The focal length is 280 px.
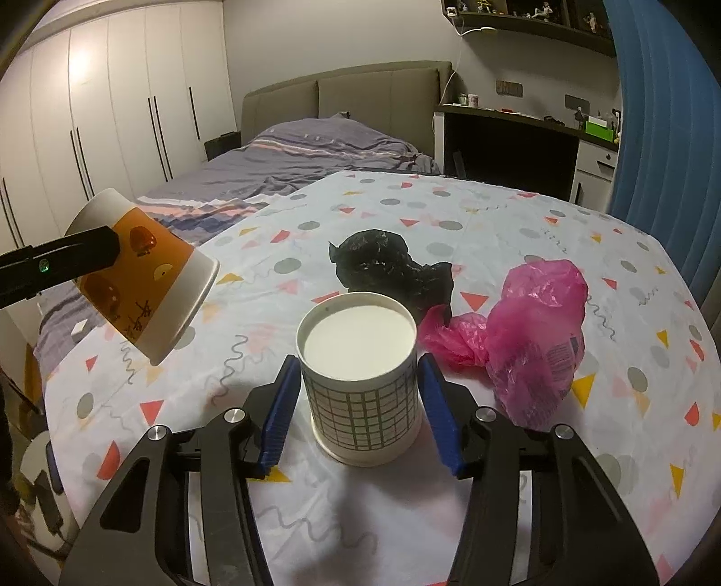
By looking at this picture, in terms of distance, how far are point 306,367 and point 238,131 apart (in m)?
2.903

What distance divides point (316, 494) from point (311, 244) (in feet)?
0.931

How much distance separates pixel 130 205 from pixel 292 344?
156mm

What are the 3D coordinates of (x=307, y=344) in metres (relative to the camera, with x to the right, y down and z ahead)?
(-0.022, 0.021, 0.117)

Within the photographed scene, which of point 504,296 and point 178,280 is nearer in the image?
point 178,280

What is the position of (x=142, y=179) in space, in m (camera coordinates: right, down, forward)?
(-1.944, -1.039, 1.757)

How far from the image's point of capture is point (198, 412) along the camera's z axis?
165 millimetres

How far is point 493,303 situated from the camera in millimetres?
231

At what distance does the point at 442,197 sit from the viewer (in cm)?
44.9

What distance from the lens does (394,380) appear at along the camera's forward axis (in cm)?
10.3

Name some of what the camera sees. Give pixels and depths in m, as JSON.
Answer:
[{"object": "crumpled black bag", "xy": [387, 266], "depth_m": 0.185}, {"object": "patterned cloth", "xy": [517, 216], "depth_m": 0.382}, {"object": "pink plastic bag", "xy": [532, 333], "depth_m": 0.113}, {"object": "desk", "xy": [517, 135], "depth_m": 1.085}, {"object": "white grid-patterned paper cup", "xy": [360, 383], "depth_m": 0.099}]

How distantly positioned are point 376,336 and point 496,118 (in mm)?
1468

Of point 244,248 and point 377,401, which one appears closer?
point 377,401

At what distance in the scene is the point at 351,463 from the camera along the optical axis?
0.132 metres

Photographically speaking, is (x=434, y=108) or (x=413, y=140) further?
(x=413, y=140)

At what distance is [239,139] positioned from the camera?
2186 millimetres

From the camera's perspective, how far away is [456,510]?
10.8 centimetres

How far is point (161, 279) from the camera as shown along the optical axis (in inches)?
4.22
